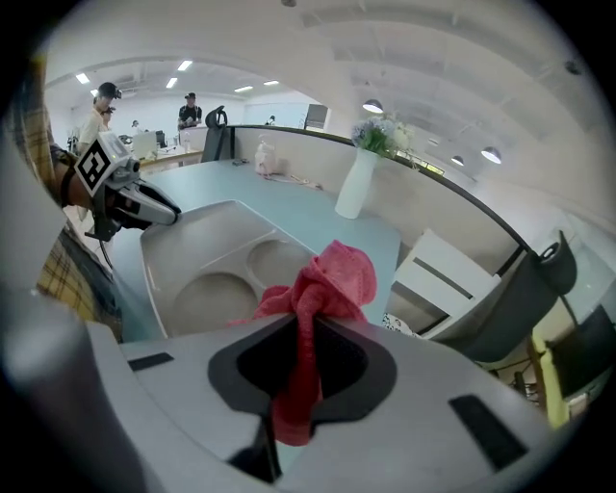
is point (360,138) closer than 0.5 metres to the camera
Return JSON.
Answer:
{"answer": true}
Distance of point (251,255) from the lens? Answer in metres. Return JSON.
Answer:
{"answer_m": 0.185}
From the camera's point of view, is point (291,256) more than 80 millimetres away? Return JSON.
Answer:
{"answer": true}
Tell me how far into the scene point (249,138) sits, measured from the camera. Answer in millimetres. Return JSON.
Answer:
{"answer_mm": 826}
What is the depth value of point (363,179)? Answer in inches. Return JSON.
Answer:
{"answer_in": 17.0}
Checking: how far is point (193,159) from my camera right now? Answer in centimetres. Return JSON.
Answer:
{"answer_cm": 117.1}
